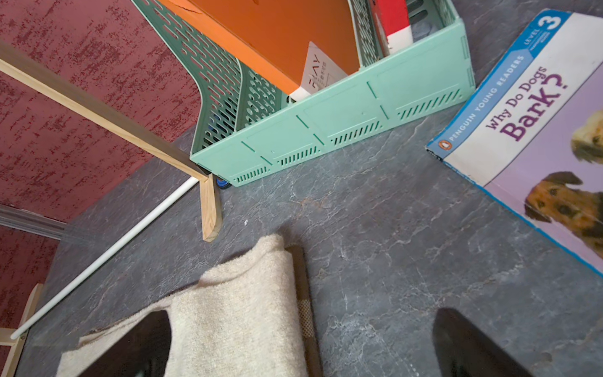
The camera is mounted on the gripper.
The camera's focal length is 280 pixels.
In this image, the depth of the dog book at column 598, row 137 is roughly 204mm.
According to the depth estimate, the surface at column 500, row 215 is 231mm from the camera.
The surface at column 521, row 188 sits 224mm from the camera.
